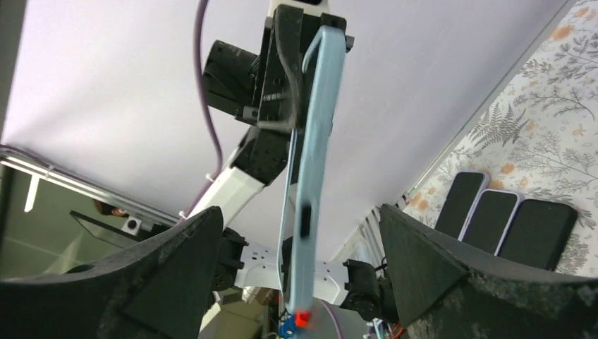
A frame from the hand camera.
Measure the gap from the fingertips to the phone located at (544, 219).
44.0 centimeters

